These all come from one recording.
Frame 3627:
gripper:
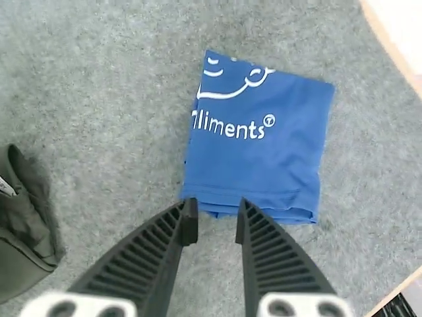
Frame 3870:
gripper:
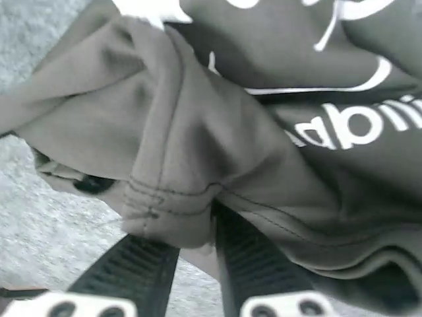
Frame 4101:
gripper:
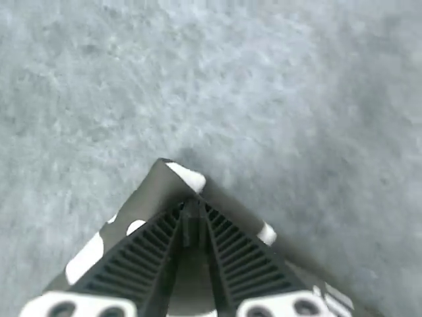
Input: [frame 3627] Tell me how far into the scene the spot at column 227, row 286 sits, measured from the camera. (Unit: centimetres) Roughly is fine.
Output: Approximately 31 centimetres.
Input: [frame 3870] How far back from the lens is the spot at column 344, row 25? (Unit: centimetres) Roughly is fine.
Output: Approximately 9 centimetres.
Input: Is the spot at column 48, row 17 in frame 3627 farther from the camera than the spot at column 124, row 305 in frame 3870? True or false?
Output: True.
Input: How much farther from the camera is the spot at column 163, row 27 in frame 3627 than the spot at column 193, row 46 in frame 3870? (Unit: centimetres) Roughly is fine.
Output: 24 centimetres.
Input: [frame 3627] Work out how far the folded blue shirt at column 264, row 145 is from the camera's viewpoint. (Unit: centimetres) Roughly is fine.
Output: Approximately 32 centimetres.
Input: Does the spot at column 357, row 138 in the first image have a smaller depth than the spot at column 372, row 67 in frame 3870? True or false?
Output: False.
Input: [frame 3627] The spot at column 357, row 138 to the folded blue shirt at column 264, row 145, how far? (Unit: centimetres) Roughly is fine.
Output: Approximately 12 centimetres.
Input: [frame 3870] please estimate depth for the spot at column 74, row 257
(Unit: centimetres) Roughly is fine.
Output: Approximately 21 centimetres.
